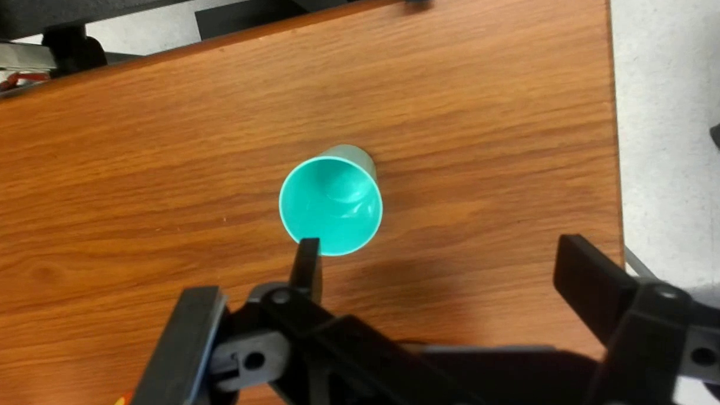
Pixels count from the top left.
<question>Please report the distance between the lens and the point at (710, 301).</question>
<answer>Close to 98.9 centimeters.</answer>
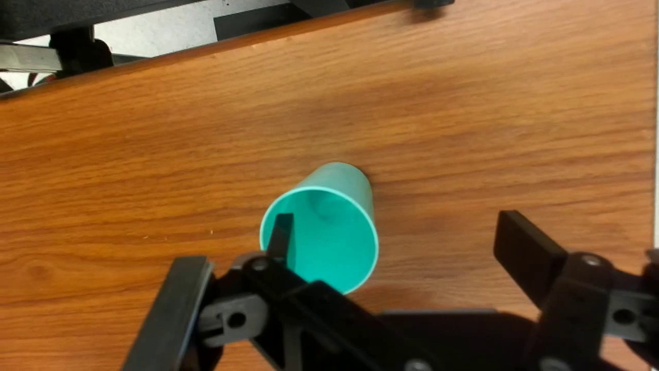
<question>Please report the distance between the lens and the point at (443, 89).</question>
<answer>Close to 19.0 centimeters.</answer>
